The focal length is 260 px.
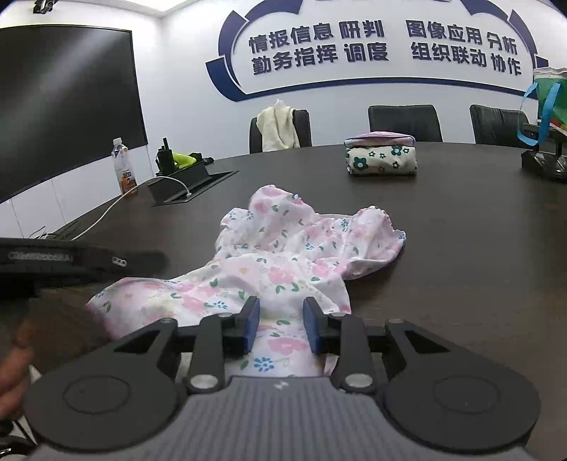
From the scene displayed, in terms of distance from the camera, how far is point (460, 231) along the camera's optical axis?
0.256 m

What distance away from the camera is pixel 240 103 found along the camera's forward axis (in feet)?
7.650

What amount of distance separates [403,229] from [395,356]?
24.2 cm

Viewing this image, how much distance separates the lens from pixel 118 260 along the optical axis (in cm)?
16.9

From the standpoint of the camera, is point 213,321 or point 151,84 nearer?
point 213,321

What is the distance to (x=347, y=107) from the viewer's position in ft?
7.045

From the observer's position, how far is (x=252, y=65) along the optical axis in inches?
84.22

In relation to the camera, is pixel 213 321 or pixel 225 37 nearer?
pixel 213 321

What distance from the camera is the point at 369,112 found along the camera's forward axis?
1483 mm

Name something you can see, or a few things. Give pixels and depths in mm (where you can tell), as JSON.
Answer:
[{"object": "cable box", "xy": [191, 181]}, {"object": "dark table", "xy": [461, 220], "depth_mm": 280}, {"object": "pink floral garment", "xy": [284, 255]}, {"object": "bottle", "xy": [124, 167], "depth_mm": 749}]

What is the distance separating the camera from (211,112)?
7.939 ft

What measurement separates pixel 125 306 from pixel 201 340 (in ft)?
0.312

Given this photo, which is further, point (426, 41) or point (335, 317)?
point (426, 41)

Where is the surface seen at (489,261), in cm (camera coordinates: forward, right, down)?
(19.5, 19.5, 1.8)

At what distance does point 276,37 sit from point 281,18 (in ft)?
0.697

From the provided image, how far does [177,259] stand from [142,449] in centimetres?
28.9

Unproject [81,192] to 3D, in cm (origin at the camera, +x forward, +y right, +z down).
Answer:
(157.9, -157.3, -39.7)

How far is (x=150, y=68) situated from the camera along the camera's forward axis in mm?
2085
